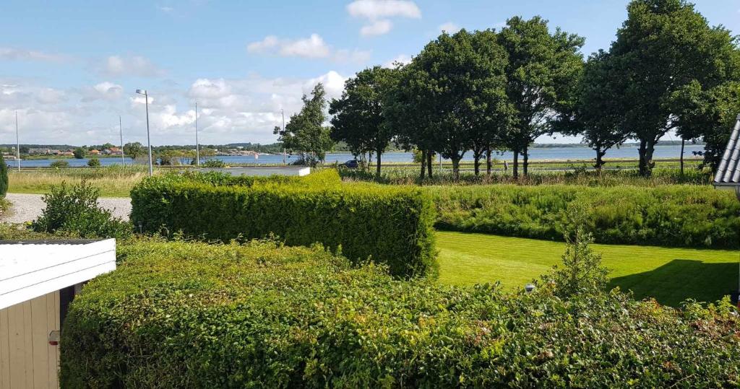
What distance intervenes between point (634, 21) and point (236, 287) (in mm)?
27936

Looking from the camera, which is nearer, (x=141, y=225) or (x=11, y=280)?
(x=11, y=280)

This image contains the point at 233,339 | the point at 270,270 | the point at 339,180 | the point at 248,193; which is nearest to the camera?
the point at 233,339

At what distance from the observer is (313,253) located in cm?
660

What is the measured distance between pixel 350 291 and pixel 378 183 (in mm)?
21713

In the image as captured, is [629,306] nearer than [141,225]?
Yes

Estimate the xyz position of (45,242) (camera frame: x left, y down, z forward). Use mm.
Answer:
(3431, 504, 5297)

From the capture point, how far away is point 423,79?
2988 centimetres

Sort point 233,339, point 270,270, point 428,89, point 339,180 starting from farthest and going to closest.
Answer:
1. point 428,89
2. point 339,180
3. point 270,270
4. point 233,339

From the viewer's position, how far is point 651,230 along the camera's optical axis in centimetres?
1401

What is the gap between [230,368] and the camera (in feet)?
11.9

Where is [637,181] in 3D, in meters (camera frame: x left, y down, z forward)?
(-10.71, -0.52, 20.06)

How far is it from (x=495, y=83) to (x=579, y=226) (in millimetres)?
24314

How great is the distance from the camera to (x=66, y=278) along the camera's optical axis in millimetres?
5000

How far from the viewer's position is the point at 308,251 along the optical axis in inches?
266

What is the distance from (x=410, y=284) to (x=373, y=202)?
4.63 m

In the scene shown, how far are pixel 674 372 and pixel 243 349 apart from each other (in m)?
2.67

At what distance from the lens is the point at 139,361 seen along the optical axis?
4180 millimetres

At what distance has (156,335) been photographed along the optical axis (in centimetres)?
409

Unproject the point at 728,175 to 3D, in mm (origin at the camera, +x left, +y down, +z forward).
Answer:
(-5185, -282, 7246)

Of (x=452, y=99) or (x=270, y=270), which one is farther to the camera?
(x=452, y=99)

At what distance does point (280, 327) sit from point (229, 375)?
1.59ft

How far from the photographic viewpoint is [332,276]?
5180mm
